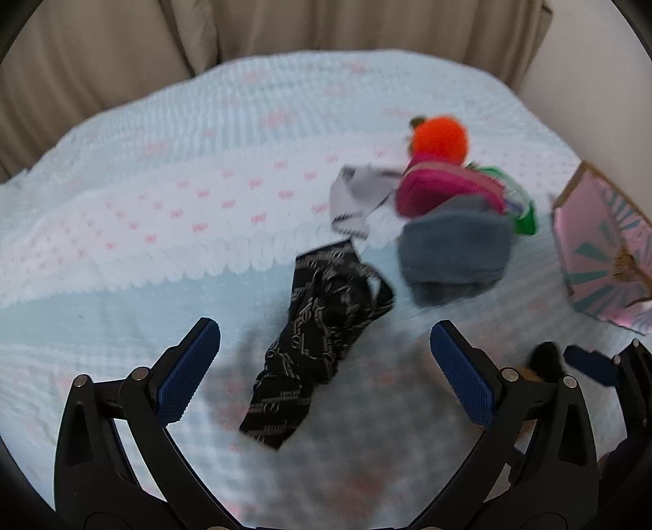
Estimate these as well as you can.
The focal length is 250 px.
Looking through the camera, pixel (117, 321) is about 18.0 cm away.
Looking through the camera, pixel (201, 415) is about 15.0 cm away.
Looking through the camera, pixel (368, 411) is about 16.0 cm away.
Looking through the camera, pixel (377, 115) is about 37.2 cm away.
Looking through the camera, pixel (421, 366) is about 18.0 cm away.
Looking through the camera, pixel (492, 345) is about 18.6 cm away.
